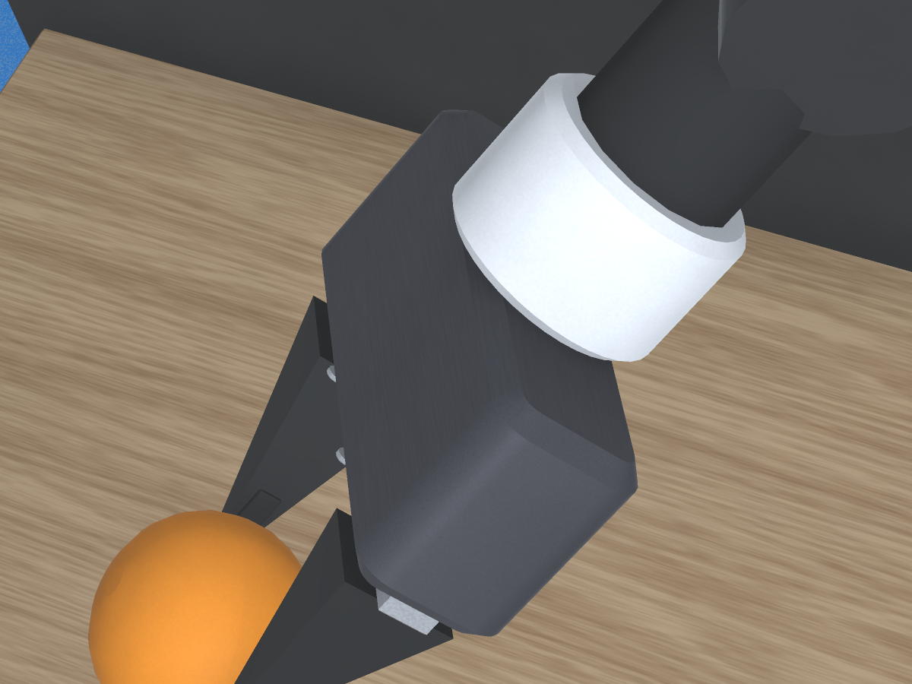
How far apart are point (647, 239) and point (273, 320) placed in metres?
0.32

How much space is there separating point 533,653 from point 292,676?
183 mm

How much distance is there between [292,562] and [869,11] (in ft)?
0.72

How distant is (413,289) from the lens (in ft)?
2.38

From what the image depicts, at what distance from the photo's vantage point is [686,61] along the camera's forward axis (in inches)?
26.48

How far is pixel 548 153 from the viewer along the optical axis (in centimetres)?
68.5

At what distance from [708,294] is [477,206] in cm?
27.3

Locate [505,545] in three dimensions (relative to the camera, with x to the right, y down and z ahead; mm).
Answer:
(11, 46, 678)

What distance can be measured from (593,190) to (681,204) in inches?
0.85

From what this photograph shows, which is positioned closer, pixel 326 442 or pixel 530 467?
pixel 530 467

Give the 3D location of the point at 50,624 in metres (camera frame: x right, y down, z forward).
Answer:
(-0.127, 0.088, 0.934)

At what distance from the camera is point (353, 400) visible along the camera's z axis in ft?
2.37

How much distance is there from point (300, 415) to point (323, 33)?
249 millimetres

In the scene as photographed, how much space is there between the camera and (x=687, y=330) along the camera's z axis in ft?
3.13

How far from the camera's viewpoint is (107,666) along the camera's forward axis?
0.76m

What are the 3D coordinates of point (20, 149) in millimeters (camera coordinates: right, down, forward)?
(-152, -67, 1047)

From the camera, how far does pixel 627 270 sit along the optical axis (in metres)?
0.69

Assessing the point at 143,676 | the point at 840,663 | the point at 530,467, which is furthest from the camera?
the point at 840,663

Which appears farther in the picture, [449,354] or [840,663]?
[840,663]

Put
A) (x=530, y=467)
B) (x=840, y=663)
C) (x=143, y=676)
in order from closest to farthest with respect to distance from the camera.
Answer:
(x=530, y=467)
(x=143, y=676)
(x=840, y=663)

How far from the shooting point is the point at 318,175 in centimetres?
101.6

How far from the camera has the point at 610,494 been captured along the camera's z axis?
0.67 m

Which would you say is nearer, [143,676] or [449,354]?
[449,354]
